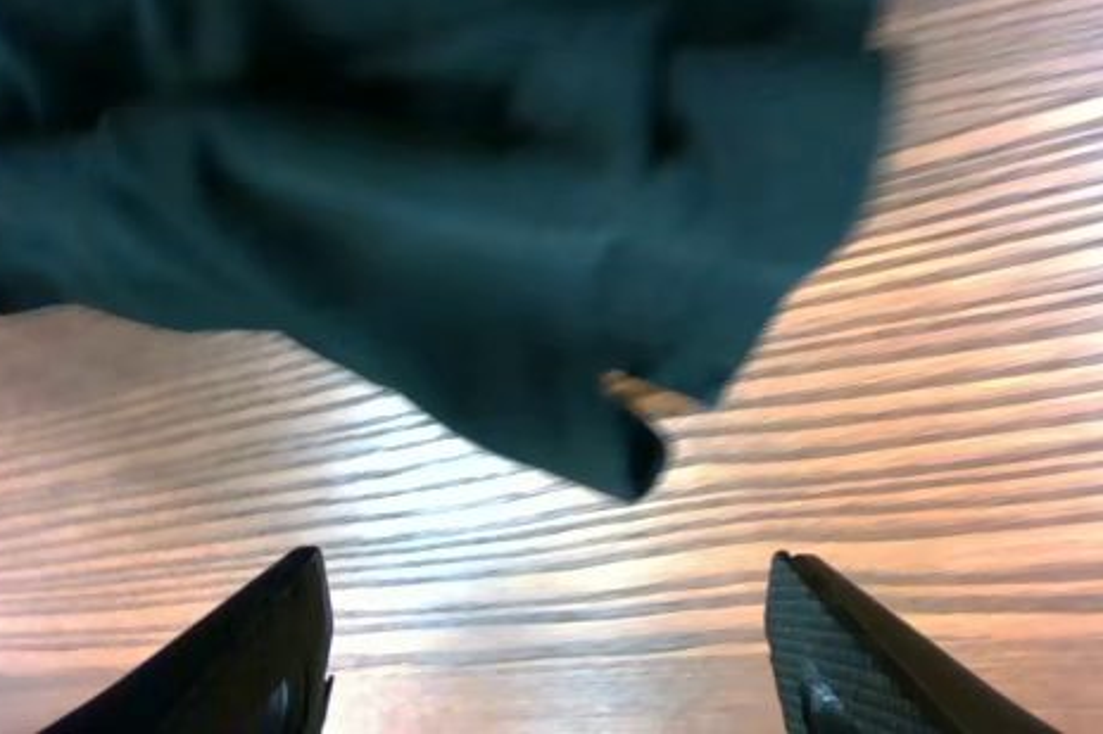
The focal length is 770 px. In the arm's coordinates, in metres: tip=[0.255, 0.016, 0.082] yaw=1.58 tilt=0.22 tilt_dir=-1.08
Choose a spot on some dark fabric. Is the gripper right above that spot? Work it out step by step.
Dark fabric: at (443, 127)
Going straight down, the gripper lands at: (645, 266)
Error right in the image ≈ -0.047 m
Error up in the image ≈ 0.025 m
Image right, in the arm's axes = (cos(yaw), sin(yaw)) = (cos(1.58), sin(1.58)) = (-0.009, 1.000)
Image up, in the arm's axes = (-sin(yaw), cos(yaw)) = (-1.000, -0.009)
Move = error right × image right + error up × image up = -0.047 × (-0.009, 1.000) + 0.025 × (-1.000, -0.009) = (-0.025, -0.047) m
Goal = tip + move = (0.255, 0.016) + (-0.025, -0.047) = (0.230, -0.031) m
Length of the move = √((-0.025)² + (-0.047)²) = 0.053 m
Lined up (within 0.02 m)? 0.053 ≥ 0.02, so no
